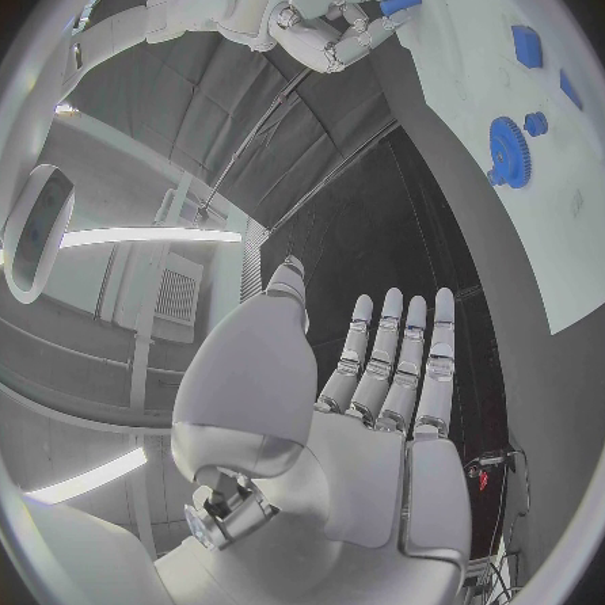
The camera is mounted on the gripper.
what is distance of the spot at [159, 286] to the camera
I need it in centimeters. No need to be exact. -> Depth: 150 centimeters.
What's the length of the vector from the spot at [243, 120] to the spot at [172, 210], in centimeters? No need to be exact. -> 145 centimeters
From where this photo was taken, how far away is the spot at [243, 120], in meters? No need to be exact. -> Maybe 0.85 meters.
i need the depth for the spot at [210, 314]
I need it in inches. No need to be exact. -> The camera is 72 inches from the spot at [210, 314].
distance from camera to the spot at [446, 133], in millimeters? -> That's 202 millimeters.
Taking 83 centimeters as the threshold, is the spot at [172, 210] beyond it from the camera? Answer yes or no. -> yes
